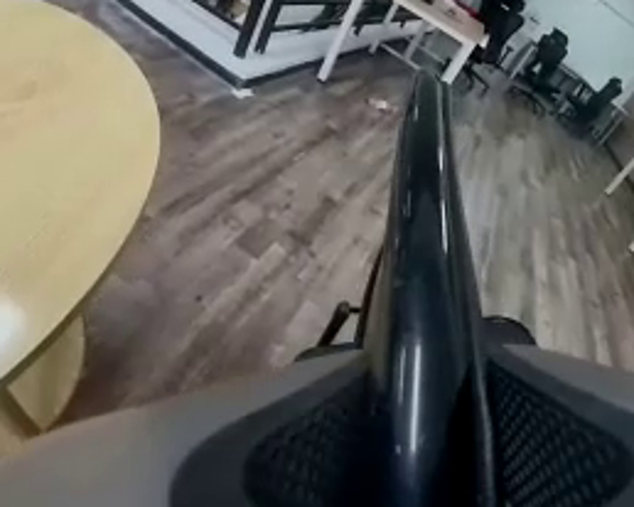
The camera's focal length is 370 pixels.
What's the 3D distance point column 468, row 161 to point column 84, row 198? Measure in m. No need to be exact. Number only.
2.4

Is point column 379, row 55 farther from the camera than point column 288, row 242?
yep

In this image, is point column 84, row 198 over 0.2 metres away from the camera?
yep

